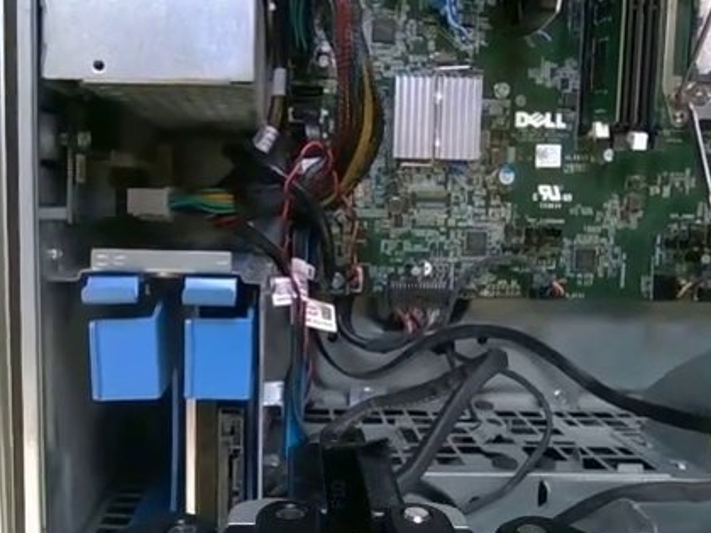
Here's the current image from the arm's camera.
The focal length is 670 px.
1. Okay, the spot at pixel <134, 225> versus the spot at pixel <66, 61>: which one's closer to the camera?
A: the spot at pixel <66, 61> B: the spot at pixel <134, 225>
A
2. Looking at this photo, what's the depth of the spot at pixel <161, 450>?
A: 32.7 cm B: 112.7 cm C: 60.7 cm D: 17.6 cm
A
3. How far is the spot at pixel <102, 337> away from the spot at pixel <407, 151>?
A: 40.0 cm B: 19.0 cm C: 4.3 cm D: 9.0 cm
B
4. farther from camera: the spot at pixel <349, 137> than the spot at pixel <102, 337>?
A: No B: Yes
B
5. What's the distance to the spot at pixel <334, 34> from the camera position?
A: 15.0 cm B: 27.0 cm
B
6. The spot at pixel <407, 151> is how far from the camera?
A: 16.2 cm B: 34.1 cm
B
